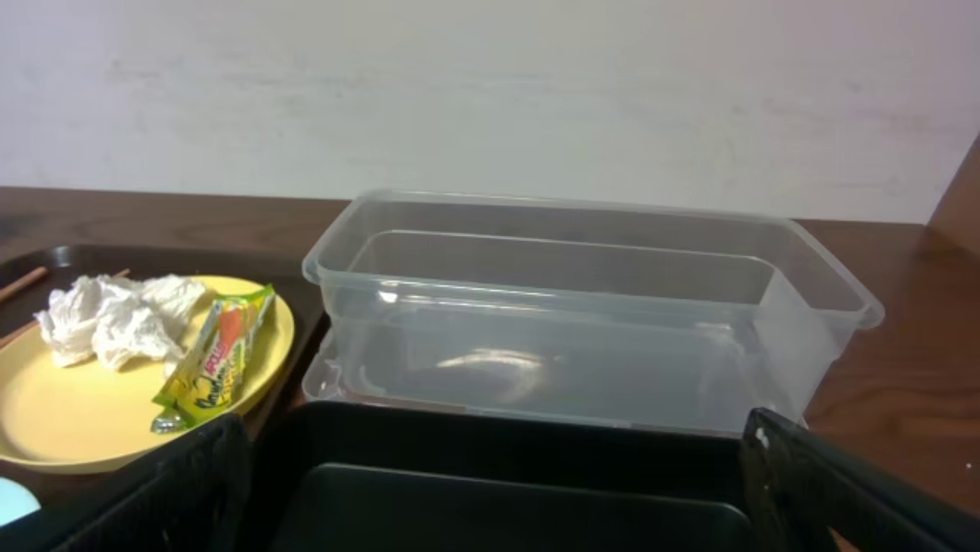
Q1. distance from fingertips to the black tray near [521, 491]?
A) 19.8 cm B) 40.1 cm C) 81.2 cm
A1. A

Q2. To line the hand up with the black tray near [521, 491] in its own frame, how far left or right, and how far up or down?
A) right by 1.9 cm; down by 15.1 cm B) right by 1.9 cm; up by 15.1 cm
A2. A

